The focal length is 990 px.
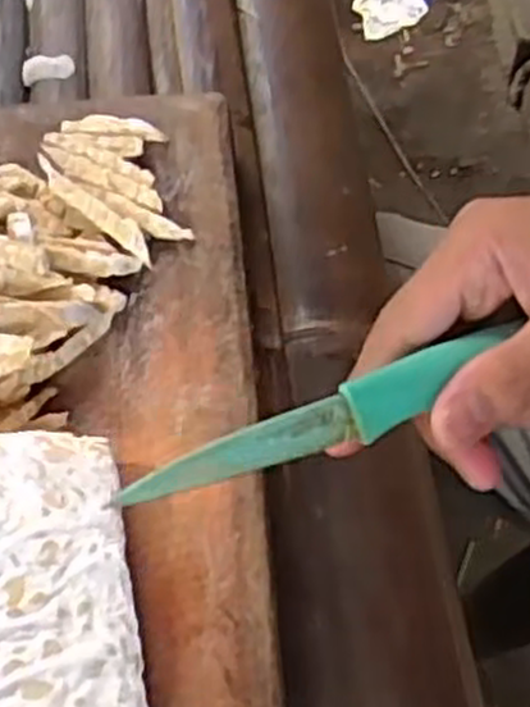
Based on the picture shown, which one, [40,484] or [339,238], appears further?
[339,238]

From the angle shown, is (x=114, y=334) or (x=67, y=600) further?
(x=114, y=334)

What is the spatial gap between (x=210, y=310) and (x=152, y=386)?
0.034m

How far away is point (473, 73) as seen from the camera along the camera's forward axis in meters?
1.261

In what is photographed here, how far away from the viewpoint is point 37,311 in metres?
0.346

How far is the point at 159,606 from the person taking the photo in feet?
1.067

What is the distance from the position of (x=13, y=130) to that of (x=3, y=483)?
159 millimetres

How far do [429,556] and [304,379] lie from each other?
83mm

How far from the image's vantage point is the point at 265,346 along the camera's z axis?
401mm

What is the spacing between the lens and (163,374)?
35.8 cm

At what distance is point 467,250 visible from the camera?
0.311 m

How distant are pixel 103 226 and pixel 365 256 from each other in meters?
0.122

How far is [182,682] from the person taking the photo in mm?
316

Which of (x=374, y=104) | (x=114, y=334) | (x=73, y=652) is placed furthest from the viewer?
(x=374, y=104)

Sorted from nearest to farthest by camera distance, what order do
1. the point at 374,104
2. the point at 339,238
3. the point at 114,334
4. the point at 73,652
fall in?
the point at 73,652 → the point at 114,334 → the point at 339,238 → the point at 374,104

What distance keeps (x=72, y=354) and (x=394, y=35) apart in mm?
1058

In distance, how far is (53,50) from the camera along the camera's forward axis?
0.470m

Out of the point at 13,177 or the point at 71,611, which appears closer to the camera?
the point at 71,611

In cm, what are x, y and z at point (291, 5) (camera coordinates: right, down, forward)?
(1.4, -17.8, 49.0)

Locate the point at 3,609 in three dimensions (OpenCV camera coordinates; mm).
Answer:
(-75, 72, 293)

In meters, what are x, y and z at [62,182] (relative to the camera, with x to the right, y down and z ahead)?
(-0.079, -0.067, 0.379)

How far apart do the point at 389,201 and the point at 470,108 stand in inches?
6.94

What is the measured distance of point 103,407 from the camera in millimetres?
358
